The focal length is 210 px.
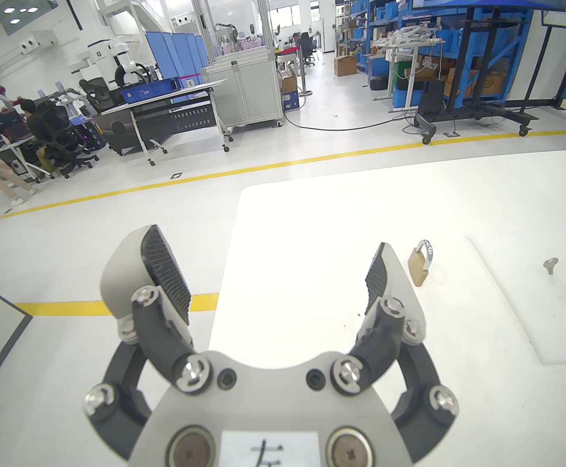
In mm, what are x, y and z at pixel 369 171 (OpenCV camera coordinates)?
(226, -149, 504)

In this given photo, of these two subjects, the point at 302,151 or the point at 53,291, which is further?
the point at 302,151

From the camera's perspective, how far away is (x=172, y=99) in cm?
242.7

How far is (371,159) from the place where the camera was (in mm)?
1899

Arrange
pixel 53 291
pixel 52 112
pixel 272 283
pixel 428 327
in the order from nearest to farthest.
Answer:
pixel 428 327 → pixel 272 283 → pixel 53 291 → pixel 52 112

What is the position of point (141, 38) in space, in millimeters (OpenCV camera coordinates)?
(-2931, -4260, 4251)

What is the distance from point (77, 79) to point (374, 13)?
538.1cm

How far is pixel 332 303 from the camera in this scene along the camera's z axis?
11.62 inches

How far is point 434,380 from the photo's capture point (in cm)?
6.8

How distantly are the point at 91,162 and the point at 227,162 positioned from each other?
2.650 metres

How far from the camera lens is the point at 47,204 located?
2409mm

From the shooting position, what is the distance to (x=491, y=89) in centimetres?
207.4

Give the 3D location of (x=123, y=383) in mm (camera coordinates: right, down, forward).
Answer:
(-50, 49, 65)

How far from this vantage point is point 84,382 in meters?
0.903

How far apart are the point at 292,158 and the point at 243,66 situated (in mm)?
1370

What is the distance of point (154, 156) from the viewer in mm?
2872

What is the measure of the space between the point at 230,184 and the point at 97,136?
3.373 m

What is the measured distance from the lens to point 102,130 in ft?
9.662

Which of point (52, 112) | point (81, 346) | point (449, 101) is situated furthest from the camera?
point (52, 112)

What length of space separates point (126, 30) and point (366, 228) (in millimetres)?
7085

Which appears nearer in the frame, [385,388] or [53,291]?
[385,388]

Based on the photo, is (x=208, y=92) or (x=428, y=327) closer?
(x=428, y=327)

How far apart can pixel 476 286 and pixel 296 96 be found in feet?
12.700
